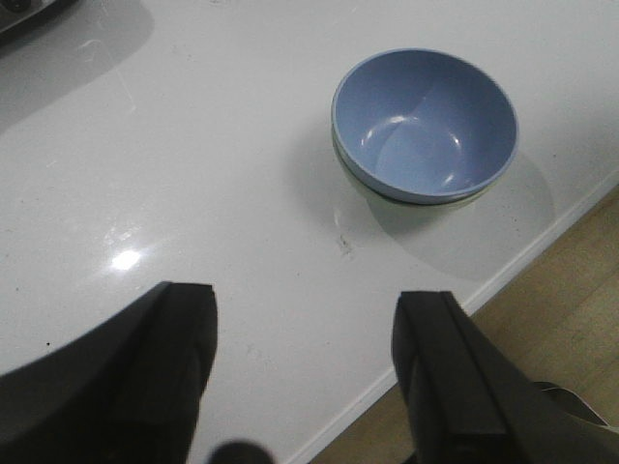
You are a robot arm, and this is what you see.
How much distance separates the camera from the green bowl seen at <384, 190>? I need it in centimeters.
approx. 32.8 centimeters
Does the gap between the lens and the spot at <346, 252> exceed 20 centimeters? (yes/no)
yes
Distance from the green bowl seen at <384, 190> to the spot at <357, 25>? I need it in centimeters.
approx. 23.3 centimeters
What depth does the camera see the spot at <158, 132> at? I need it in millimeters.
approx. 440 millimeters
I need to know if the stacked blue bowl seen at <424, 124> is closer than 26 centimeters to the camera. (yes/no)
no
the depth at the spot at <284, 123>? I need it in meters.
approx. 0.435 meters
